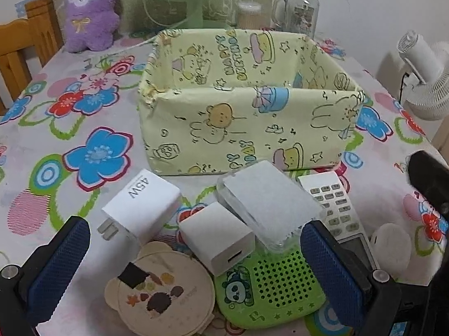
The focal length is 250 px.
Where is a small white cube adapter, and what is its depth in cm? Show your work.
Pixel: (217, 236)
Endpoints: (195, 255), (238, 218)
Apparent span = √((238 − 195)² + (255 − 218)²) = 57 px
True span ≈ 4.1 cm
Depth = focal length × true span / apparent span = 250 × 4.1 / 57 = 18.0 cm
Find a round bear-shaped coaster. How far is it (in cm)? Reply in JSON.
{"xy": [160, 292], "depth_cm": 16.3}
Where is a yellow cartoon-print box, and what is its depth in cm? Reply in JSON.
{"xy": [250, 102], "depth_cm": 18.7}
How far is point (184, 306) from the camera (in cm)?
15.5
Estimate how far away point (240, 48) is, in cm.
30.8
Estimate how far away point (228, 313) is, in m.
0.151
